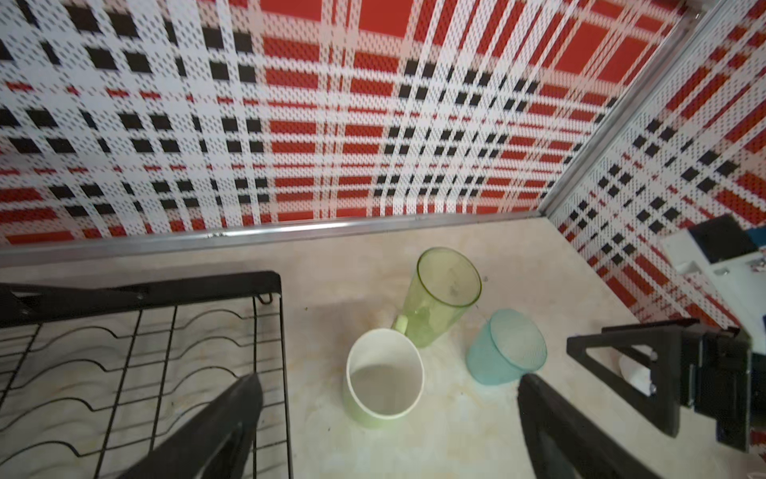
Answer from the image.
Suppose a robot must pull the teal tumbler, not push it, so it lines up with the image centre. Which side of the teal tumbler should the gripper hold, left or right?
A. left B. right
A. left
With pixel x growing to the right, is the teal tumbler's x-coordinate larger or smaller than the gripper's in the camera image?
A. larger B. smaller
A. larger
